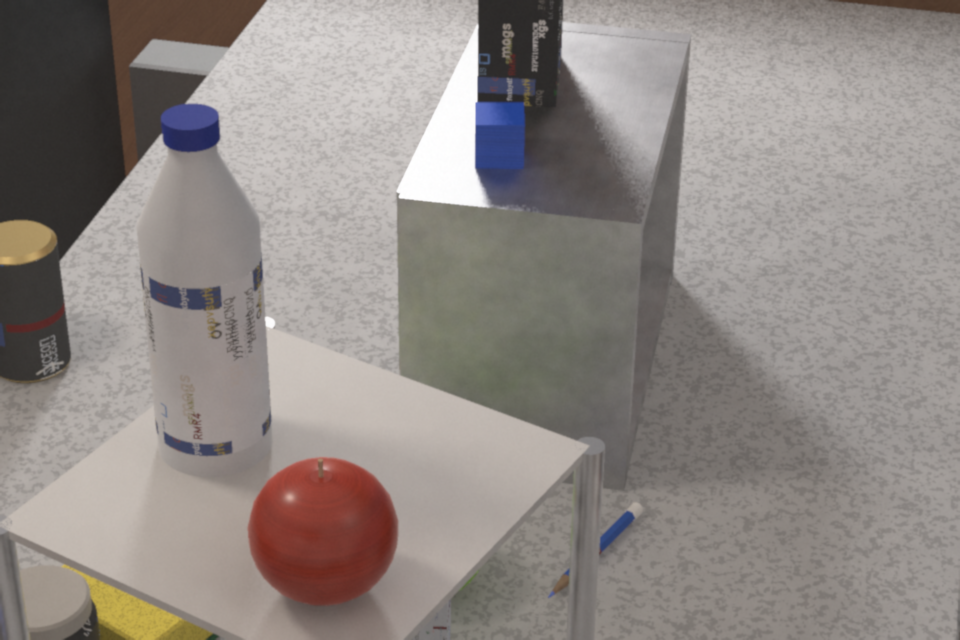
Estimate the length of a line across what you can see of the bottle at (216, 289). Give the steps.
Real span ≈ 6.4 cm
Endpoints: (143, 294), (263, 286)
Span in the image = sqrt((263 - 143)^2 + (294 - 286)^2) = 120 px
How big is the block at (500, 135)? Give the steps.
Real span ≈ 4.9 cm
Endpoints: (500, 102), (500, 168)
Span in the image = 168 - 102 = 66 px
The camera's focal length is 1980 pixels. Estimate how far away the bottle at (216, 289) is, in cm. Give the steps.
Depth = focal length * real span / span in the image = 1980 * 6.4 / 120 = 105.6 cm
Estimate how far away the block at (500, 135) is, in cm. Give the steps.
Depth = focal length * real span / span in the image = 1980 * 4.9 / 66 = 147.0 cm
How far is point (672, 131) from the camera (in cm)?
168.8
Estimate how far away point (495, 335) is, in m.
1.466
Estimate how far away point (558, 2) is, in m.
1.492
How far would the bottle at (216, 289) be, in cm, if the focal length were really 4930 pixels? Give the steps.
Depth = focal length * real span / span in the image = 4930 * 6.4 / 120 = 262.9 cm
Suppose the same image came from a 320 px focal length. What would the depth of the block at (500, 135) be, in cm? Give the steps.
Depth = focal length * real span / span in the image = 320 * 4.9 / 66 = 23.8 cm
